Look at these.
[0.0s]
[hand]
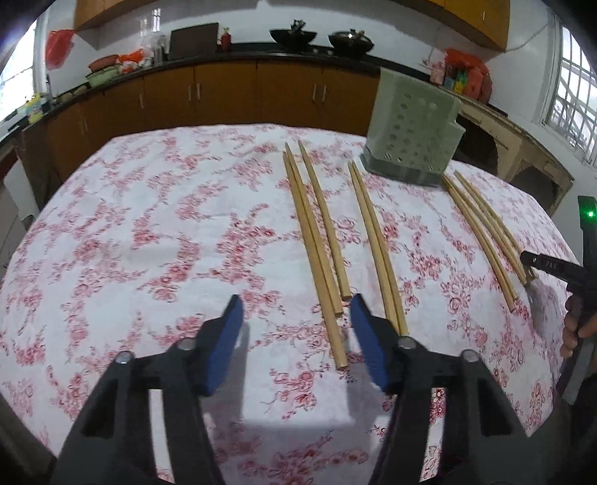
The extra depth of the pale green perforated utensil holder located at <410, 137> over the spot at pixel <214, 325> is 0.156 m.
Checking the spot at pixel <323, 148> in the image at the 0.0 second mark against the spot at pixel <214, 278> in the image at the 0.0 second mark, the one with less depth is the spot at pixel <214, 278> in the image at the 0.0 second mark.
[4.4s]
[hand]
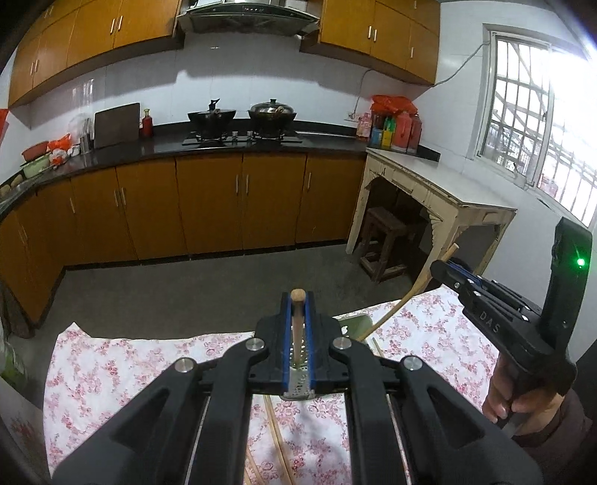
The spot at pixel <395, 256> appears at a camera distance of 1.615 m.
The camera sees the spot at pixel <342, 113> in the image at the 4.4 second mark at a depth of 1.724 m.
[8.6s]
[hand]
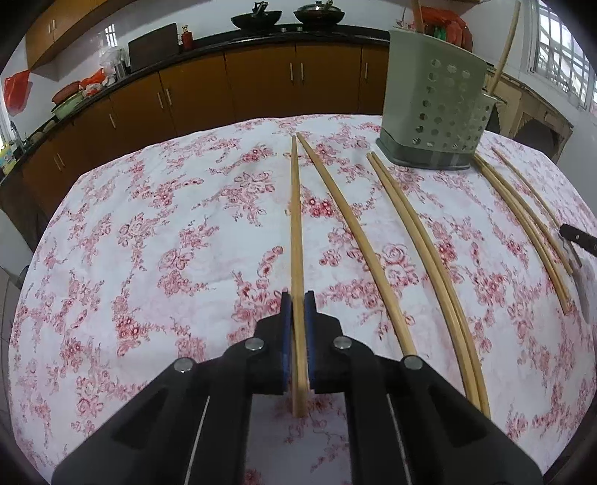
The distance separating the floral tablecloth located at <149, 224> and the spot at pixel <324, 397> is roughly 0.193 m.
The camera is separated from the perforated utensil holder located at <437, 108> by 0.161 m.
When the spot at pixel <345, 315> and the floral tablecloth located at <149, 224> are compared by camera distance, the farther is the floral tablecloth located at <149, 224>.
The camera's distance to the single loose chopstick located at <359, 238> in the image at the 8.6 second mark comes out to 0.156 m.
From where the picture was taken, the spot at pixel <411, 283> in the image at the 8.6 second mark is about 0.135 m away.
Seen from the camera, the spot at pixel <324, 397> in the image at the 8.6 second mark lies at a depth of 0.097 m.
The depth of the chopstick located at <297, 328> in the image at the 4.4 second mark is 0.120 m.
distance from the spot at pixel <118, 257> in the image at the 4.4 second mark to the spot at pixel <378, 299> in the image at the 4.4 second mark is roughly 1.791 m
